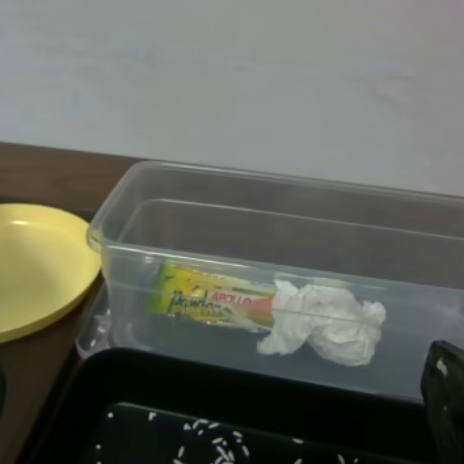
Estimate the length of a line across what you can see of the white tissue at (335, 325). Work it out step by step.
True size ≈ 6.5 cm
Edges: (273, 317), (379, 331)
Size in pixels = √((379 - 273)² + (331 - 317)²) = 107 px
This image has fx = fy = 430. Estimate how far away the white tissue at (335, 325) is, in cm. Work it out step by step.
Depth = focal length · true size / size in pixels = 430 · 6.5 / 107 = 26.1 cm
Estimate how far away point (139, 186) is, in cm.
33.6
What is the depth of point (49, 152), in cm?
61.6
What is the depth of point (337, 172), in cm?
60.4
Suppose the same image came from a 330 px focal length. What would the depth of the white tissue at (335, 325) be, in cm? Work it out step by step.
Depth = focal length · true size / size in pixels = 330 · 6.5 / 107 = 20.0 cm
